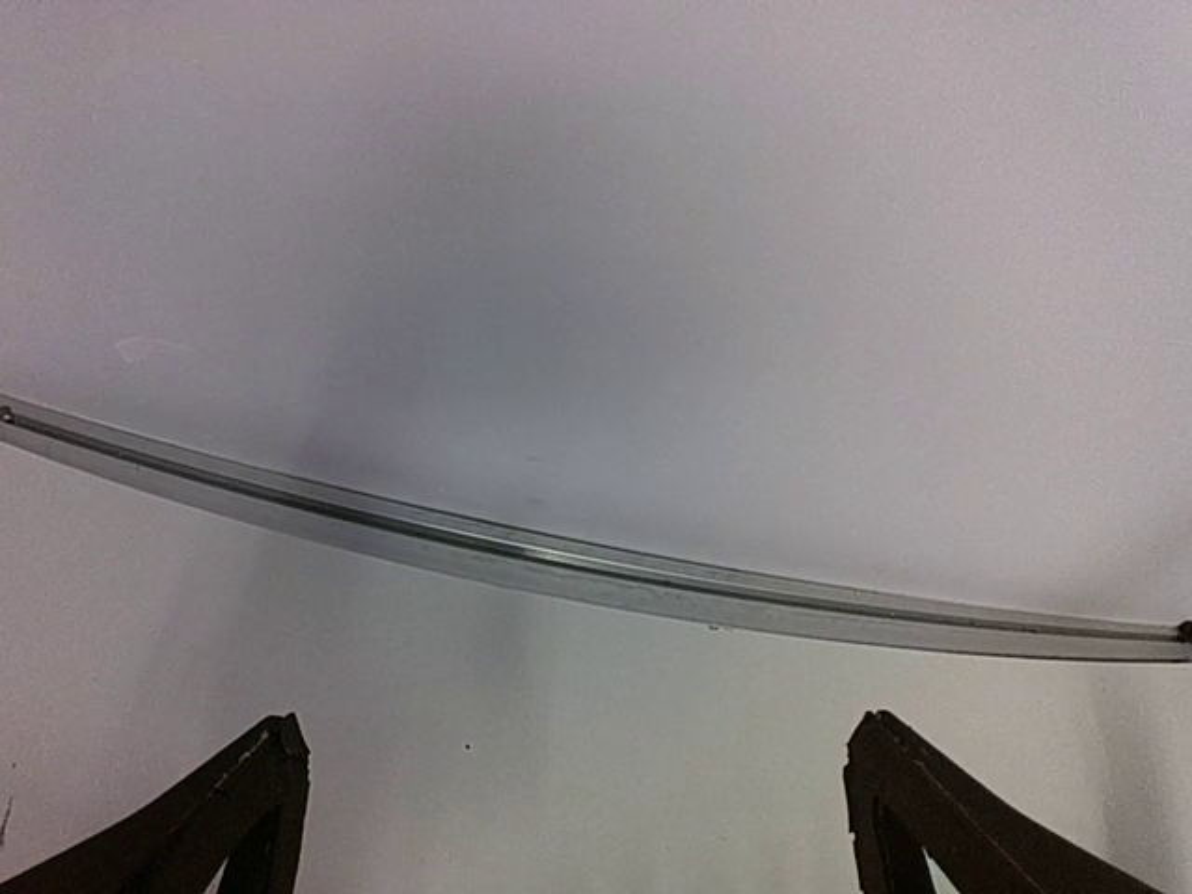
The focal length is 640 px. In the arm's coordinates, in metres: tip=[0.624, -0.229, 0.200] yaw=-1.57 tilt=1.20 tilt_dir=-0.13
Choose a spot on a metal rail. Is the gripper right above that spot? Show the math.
Metal rail: at (561, 561)
Spot straight below the gripper: (442, 845)
Gap right in the picture ≈ 0.052 m
Gap up in the picture ≈ 0.159 m
Picture right, in the arm's axes = (cos(yaw), sin(yaw)) = (cos(-1.57), sin(-1.57)) = (0.001, -1.000)
Picture up, in the arm's axes = (-sin(yaw), cos(yaw)) = (1.000, 0.001)
Move = gap right · picture right + gap up · picture up = 0.052 · (0.001, -1.000) + 0.159 · (1.000, 0.001) = (0.159, -0.052) m
Goal = tip + move = (0.624, -0.229) + (0.159, -0.052) = (0.783, -0.281) m
Distance to move = √(0.159² + (-0.052)²) = 0.167 m
Lined up (within 0.02 m)? 0.167 ≥ 0.02, so no
